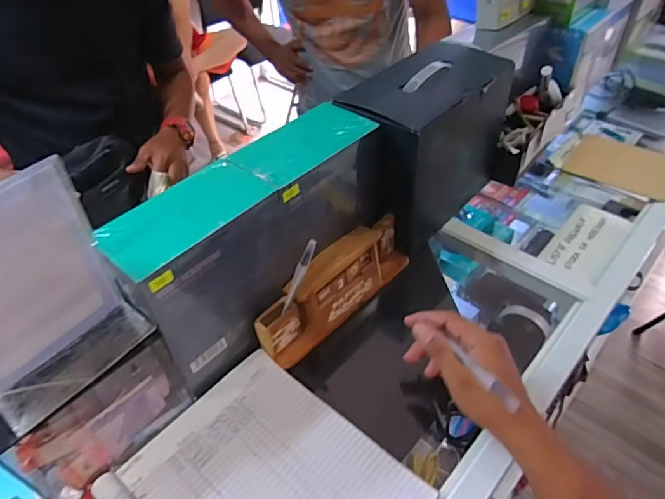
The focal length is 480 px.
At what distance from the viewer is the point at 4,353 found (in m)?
0.376

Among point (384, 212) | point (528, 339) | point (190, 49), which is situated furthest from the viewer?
point (190, 49)

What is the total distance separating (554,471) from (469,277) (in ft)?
1.751

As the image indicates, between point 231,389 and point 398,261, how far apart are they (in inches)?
10.90

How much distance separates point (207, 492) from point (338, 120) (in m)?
0.416

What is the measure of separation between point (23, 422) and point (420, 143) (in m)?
0.459

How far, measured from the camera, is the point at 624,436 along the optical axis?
58.71 inches

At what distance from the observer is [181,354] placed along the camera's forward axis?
480 millimetres

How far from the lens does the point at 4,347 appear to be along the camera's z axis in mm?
374

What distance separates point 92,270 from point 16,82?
0.664 metres

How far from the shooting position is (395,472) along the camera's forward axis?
0.461 m

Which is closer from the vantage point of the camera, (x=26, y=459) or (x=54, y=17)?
(x=26, y=459)

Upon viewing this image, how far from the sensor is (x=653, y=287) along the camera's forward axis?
186.7 centimetres

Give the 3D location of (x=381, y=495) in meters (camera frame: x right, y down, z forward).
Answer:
(0.046, 0.228, 0.443)

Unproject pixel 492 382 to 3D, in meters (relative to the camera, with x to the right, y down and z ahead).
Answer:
(0.140, 0.117, 0.420)

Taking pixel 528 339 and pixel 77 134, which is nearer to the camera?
pixel 528 339

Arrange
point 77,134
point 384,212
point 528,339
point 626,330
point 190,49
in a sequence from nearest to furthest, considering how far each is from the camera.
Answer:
point 384,212 < point 528,339 < point 77,134 < point 626,330 < point 190,49

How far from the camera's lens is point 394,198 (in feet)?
2.049

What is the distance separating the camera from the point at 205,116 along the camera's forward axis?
2260mm

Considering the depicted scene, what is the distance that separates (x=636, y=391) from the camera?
162.2 centimetres

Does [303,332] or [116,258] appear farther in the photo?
[303,332]

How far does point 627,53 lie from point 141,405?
1107 millimetres

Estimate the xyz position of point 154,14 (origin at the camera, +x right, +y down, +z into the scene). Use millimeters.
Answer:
(-358, -473, 963)
